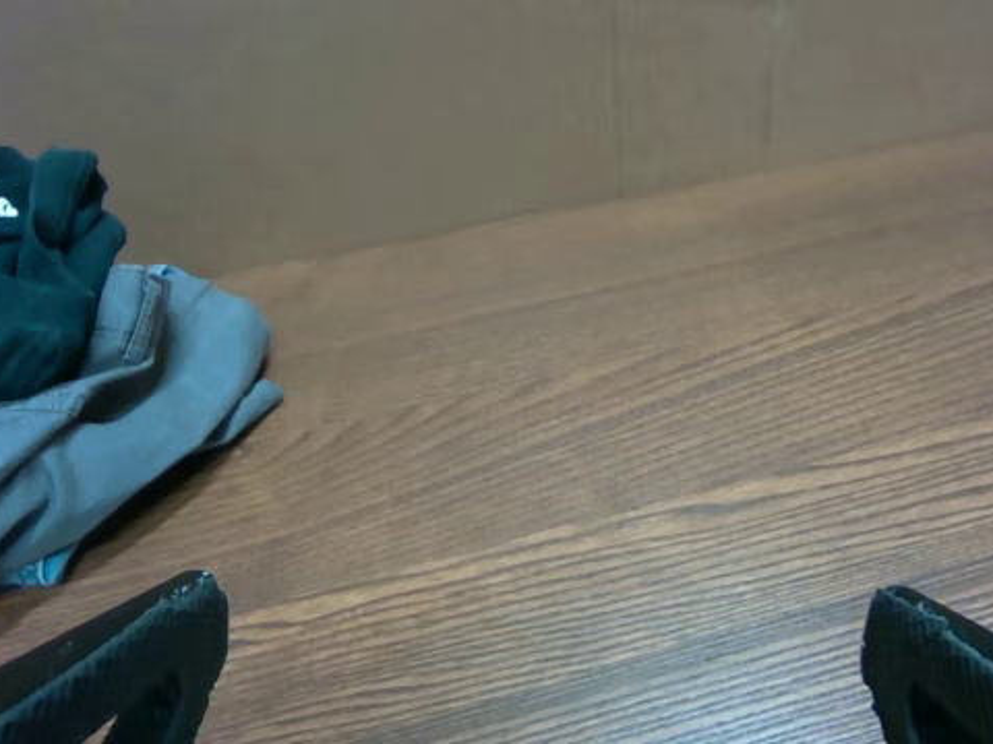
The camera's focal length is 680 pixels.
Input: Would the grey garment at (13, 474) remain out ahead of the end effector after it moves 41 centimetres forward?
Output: no
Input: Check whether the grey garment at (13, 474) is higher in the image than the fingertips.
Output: yes
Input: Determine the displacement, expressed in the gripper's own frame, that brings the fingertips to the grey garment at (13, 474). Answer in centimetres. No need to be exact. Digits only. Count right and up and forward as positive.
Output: -23, -9, 16
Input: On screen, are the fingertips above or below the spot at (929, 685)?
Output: above
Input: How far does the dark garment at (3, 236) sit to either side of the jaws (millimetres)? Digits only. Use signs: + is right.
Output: -265
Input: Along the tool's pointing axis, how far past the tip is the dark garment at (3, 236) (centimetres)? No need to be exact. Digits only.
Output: 25
